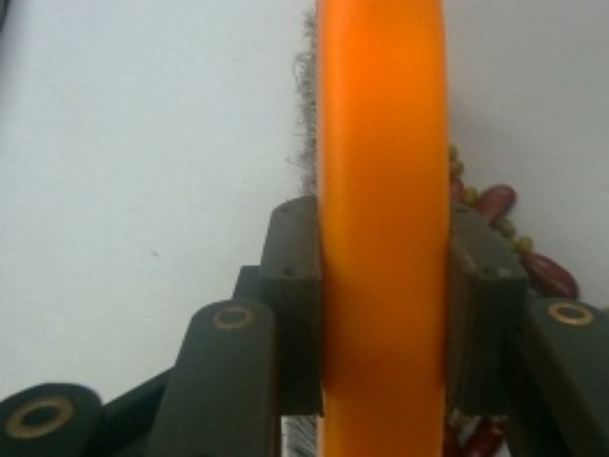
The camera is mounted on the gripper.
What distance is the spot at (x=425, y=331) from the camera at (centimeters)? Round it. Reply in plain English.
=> It's roughly 8 cm from the lens.
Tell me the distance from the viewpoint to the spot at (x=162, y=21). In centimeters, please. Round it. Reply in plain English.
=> 19 cm from the camera.
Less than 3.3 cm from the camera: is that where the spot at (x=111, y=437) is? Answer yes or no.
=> no
